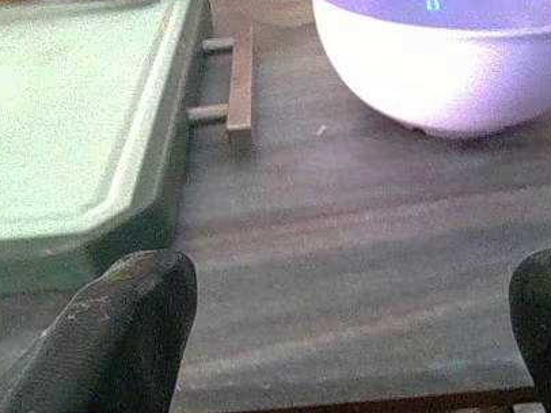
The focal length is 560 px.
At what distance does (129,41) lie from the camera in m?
0.336

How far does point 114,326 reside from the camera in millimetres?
70

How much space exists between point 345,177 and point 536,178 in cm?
8.0

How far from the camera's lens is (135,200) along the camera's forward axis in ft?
0.654

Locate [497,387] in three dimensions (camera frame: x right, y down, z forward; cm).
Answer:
(6.8, 5.6, 16.1)

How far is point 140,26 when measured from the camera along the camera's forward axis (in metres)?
0.357

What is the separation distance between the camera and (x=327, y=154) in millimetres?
253

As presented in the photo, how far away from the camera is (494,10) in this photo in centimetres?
28.4

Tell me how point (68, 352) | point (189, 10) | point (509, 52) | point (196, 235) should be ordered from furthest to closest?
1. point (189, 10)
2. point (196, 235)
3. point (509, 52)
4. point (68, 352)

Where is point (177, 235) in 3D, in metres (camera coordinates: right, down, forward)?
(-0.038, 0.012, 0.216)

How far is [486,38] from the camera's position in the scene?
0.188 m

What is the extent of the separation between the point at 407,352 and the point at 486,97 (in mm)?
107

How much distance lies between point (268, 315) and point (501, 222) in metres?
0.097

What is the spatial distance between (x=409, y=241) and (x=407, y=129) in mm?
83

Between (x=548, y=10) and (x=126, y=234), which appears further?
(x=548, y=10)

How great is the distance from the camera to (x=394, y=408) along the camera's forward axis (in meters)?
0.168

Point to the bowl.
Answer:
[472, 25]

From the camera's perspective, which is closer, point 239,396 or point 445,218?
point 239,396
